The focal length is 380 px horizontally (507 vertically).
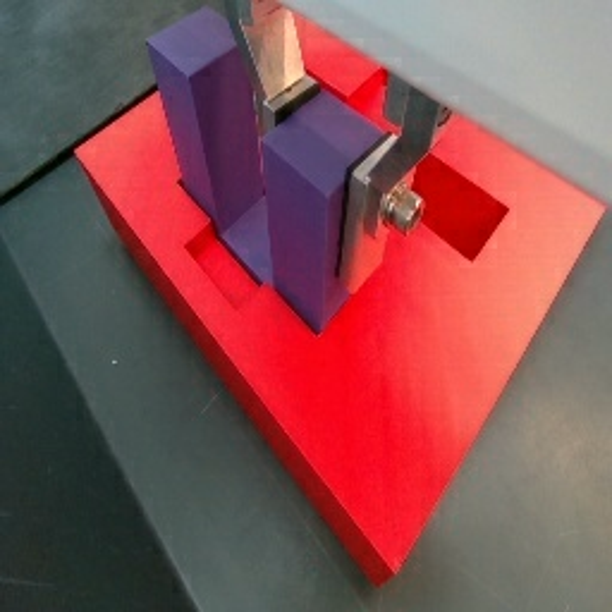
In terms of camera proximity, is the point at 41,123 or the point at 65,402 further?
the point at 41,123

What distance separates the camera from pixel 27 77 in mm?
281

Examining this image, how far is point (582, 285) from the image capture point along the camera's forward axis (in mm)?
217

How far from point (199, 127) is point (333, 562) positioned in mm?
153

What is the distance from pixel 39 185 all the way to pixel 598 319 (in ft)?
1.266

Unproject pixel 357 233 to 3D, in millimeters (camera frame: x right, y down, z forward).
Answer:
(19, -19, 123)

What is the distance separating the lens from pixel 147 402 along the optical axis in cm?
20.3

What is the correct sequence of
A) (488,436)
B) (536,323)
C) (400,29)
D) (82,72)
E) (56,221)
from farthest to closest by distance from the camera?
(82,72), (56,221), (488,436), (536,323), (400,29)

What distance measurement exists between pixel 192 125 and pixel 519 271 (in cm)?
15.0

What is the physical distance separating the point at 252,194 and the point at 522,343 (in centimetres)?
13.9

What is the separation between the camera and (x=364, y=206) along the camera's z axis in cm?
11.6

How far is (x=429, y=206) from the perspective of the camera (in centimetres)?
21.4

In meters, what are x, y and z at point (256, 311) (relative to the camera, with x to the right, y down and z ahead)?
(-0.018, 0.001, 0.160)

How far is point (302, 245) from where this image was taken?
0.136m

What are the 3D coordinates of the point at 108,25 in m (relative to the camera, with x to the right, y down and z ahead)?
(-0.157, -0.176, 0.305)

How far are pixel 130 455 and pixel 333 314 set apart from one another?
12.0 centimetres

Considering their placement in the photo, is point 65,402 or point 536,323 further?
point 65,402

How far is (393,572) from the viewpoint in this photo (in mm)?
117

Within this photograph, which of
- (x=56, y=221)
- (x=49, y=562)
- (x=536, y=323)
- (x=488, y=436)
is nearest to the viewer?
(x=49, y=562)

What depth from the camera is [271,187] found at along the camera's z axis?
0.443 feet

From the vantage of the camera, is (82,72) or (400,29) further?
(82,72)

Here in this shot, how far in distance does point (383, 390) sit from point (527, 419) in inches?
3.75

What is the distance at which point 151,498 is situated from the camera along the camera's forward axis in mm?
181
